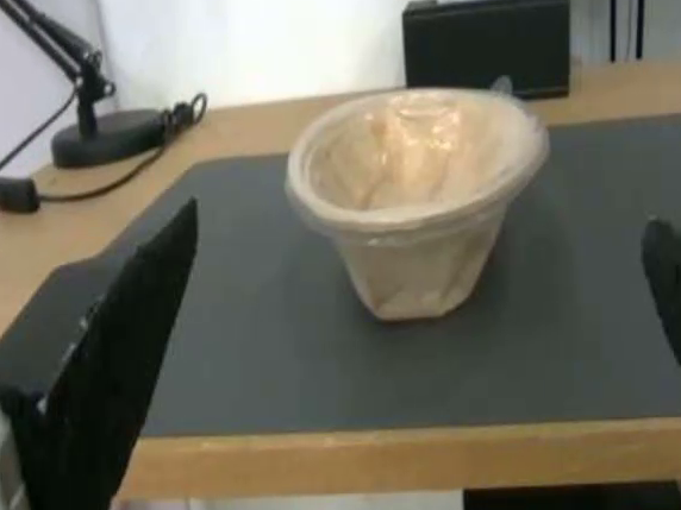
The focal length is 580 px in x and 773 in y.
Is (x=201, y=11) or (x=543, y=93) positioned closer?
(x=543, y=93)

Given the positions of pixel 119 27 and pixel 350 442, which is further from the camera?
pixel 119 27

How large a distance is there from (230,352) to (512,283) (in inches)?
6.72

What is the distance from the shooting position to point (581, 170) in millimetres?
478

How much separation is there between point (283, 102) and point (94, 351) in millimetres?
788

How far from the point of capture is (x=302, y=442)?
275 millimetres

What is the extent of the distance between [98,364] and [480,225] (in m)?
0.217

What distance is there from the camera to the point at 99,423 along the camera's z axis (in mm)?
92

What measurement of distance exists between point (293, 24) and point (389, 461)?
2.221 ft

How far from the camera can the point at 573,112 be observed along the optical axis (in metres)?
0.620

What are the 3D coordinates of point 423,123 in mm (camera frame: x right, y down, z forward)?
(62, -73, 427)

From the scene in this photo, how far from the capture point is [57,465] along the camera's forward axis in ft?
0.266

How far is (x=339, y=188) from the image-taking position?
375 millimetres

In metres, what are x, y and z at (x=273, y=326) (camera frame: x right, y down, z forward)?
(-0.040, 0.032, 0.353)

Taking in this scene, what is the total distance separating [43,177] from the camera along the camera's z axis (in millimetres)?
700

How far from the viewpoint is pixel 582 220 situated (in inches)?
15.92

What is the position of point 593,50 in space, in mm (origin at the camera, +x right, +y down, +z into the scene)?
(1280, -776, 2851)

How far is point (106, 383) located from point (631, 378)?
0.810 ft

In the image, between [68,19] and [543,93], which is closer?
[543,93]

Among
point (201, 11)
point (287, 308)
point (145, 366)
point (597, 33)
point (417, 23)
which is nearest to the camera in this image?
point (145, 366)

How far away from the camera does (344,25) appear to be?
2.776 feet

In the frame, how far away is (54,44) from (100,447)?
28.78 inches

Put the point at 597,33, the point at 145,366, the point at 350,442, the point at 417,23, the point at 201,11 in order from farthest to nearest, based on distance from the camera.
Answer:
the point at 597,33
the point at 201,11
the point at 417,23
the point at 350,442
the point at 145,366
